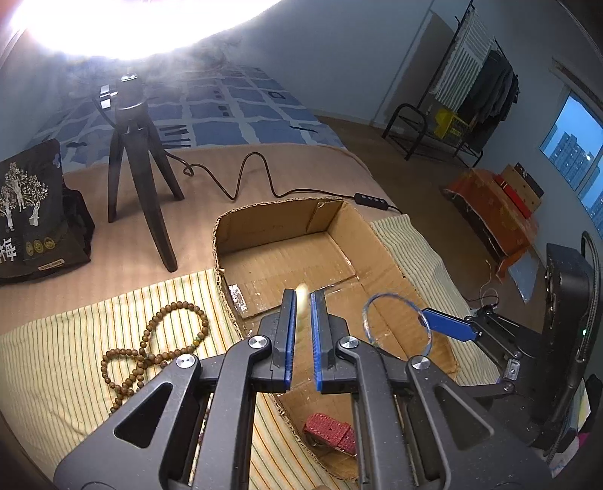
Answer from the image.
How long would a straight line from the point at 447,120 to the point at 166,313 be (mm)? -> 2193 millimetres
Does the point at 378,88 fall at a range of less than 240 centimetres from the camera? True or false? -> true
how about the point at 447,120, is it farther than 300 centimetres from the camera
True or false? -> false
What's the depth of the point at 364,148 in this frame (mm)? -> 1461 millimetres
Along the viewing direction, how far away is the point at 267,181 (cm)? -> 37.0 centimetres
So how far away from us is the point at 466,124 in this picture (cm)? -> 158.9 centimetres
